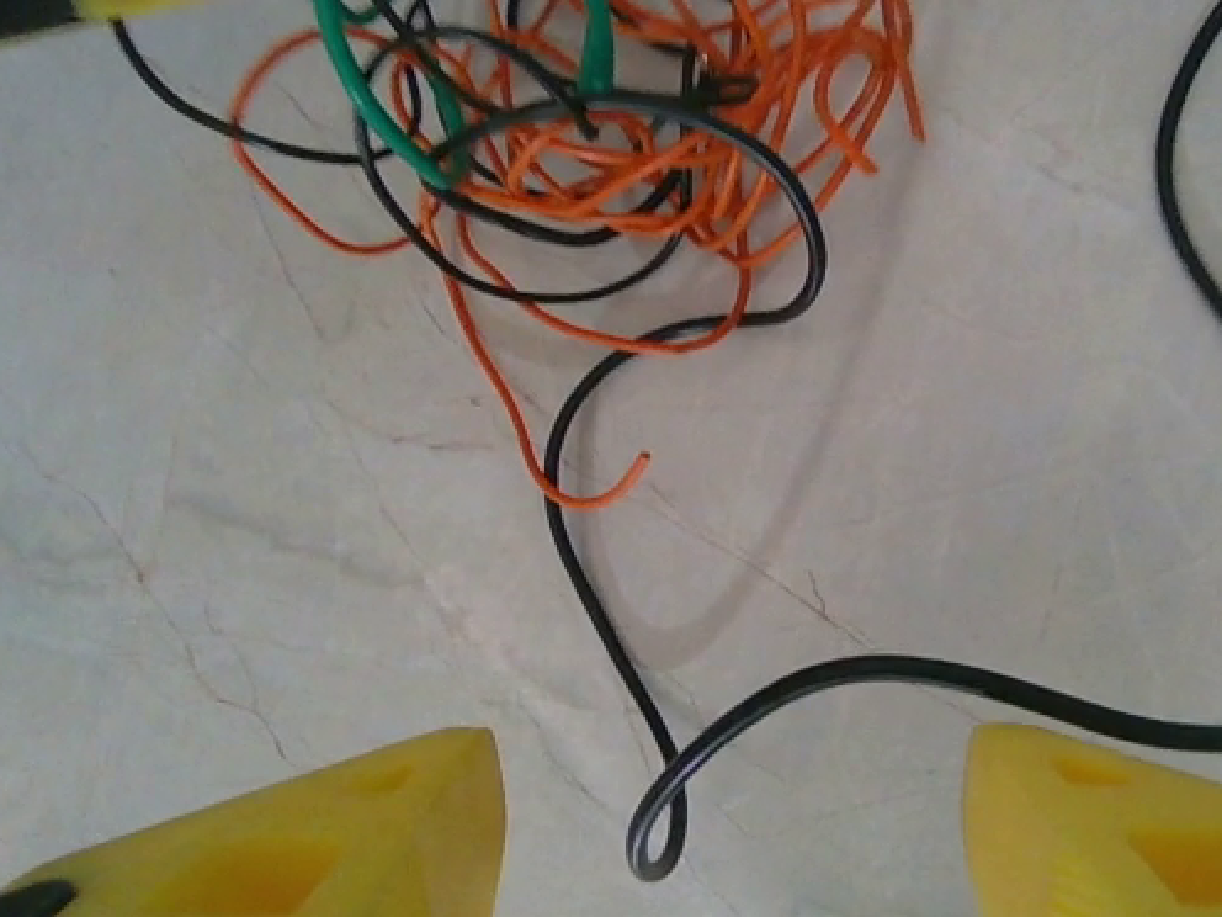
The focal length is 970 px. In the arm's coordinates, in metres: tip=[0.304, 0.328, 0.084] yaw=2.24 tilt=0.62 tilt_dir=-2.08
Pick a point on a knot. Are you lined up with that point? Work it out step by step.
Knot: at (604, 89)
Going straight down, the gripper lands at: (837, 672)
Offset right in the picture ≈ -0.027 m
Offset up in the picture ≈ 0.088 m
Picture right, in the arm's axes = (cos(yaw), sin(yaw)) = (cos(2.24), sin(2.24)) = (-0.620, 0.784)
Picture up, in the arm's axes = (-sin(yaw), cos(yaw)) = (-0.784, -0.620)
Move = offset right × picture right + offset up × picture up = -0.027 × (-0.620, 0.784) + 0.088 × (-0.784, -0.620) = (-0.052, -0.076) m
Goal = tip + move = (0.304, 0.328) + (-0.052, -0.076) = (0.252, 0.252) m
Distance to move = √((-0.052)² + (-0.076)²) = 0.092 m
Lined up (within 0.02 m)? 0.092 ≥ 0.02, so no
